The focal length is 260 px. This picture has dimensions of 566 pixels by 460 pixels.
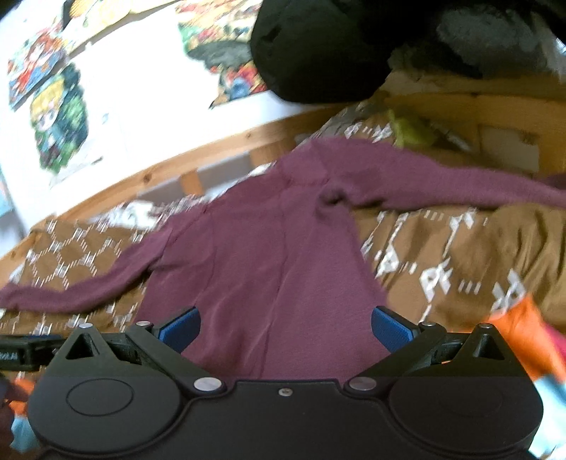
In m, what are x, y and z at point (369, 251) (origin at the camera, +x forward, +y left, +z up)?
(0.277, -0.092, -0.010)

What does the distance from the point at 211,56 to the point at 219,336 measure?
2.172ft

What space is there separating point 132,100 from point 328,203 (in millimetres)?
610

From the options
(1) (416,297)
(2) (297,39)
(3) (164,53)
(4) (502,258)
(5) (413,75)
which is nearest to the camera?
(4) (502,258)

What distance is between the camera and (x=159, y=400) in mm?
45

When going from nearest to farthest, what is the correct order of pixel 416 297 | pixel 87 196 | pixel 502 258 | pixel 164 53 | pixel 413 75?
pixel 502 258 → pixel 416 297 → pixel 413 75 → pixel 164 53 → pixel 87 196

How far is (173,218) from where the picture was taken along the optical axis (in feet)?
1.737

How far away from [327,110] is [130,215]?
1.825ft

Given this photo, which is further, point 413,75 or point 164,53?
point 164,53

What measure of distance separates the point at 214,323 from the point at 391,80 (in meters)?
0.662

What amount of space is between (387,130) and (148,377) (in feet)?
1.372

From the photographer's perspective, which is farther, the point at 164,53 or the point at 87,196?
the point at 87,196

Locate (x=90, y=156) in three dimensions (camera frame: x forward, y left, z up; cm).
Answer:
(57.9, 56.7, 24.9)

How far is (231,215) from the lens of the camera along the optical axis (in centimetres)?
44.9

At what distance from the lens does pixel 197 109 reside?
0.597 meters

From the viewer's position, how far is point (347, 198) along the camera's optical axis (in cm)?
34.7

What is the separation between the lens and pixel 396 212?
294 millimetres

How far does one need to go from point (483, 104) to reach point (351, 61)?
22.0 cm

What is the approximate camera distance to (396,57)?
359 millimetres

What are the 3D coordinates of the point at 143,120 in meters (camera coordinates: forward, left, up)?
(0.579, 0.385, 0.329)

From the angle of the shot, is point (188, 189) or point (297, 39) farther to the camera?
point (188, 189)

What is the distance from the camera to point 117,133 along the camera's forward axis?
576 mm

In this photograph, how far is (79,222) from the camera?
0.486 metres
